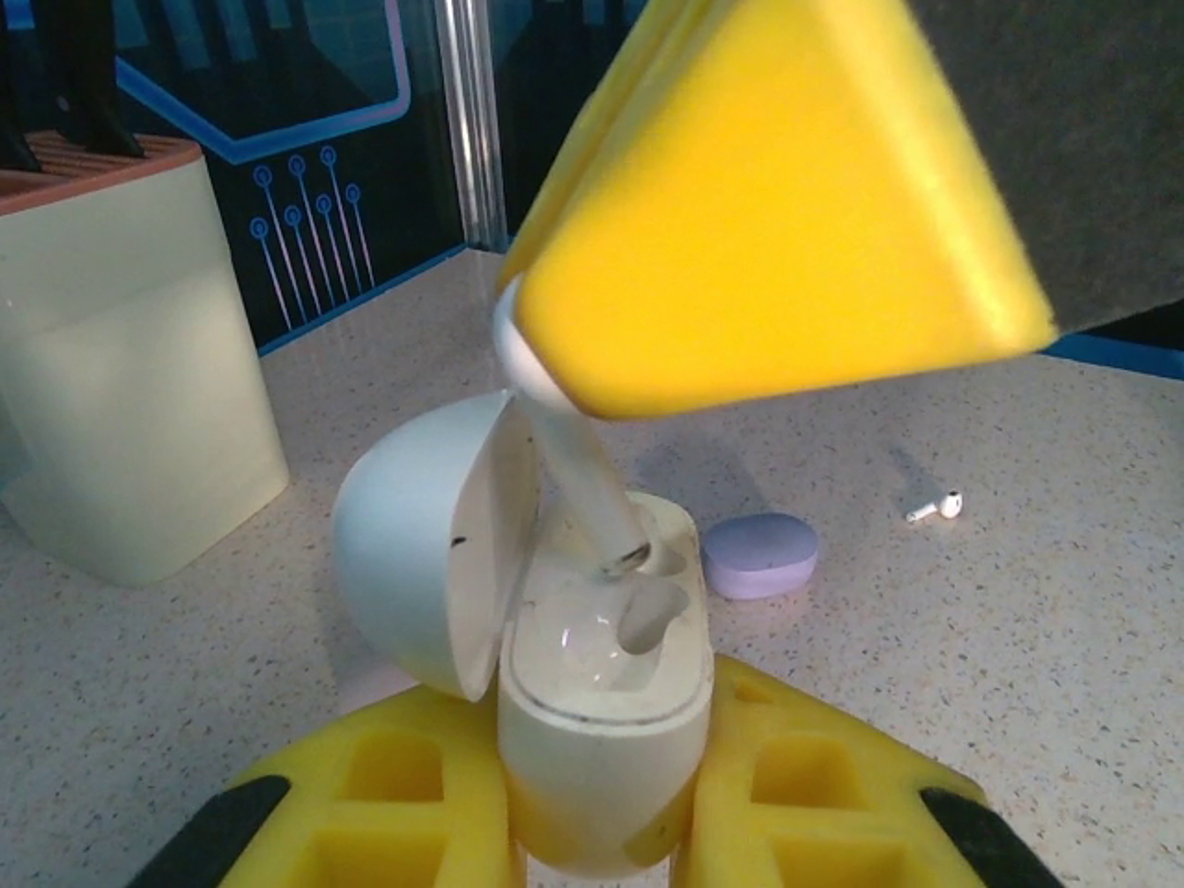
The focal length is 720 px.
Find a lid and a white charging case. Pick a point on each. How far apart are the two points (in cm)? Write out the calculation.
Lid: at (437, 507), depth ≈ 6.0 cm
White charging case: at (467, 583), depth ≈ 6.1 cm
Difference across the image ≈ 0.7 cm
Depth difference = 6.1 − 6.0 = 0.1 cm
Total distance = √(difference across the image² + depth difference²) = √(0.7² + 0.1²) = 0.7 cm
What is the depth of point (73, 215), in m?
0.30
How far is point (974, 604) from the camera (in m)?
0.36
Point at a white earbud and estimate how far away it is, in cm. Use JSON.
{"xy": [948, 507], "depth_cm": 40.5}
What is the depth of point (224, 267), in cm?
37.1
